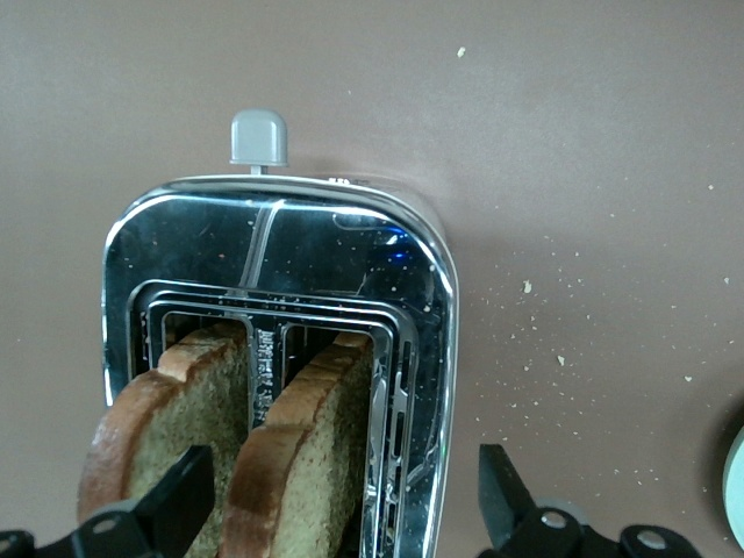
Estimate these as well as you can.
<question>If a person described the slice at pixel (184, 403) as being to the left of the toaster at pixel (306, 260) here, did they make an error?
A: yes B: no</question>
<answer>B: no</answer>
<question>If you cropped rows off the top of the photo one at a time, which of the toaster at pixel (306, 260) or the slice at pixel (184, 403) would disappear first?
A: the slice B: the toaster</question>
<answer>B: the toaster</answer>
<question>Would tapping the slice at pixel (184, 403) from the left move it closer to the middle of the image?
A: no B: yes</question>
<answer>B: yes</answer>
